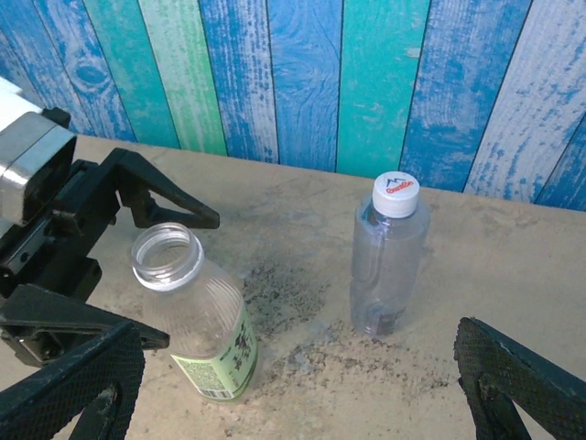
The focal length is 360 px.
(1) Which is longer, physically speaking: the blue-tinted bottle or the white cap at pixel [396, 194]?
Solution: The blue-tinted bottle
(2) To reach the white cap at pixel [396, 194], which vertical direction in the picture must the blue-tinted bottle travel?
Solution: Up
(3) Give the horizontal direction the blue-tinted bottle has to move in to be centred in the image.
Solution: Left
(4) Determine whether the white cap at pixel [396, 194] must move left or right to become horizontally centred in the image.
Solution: Left
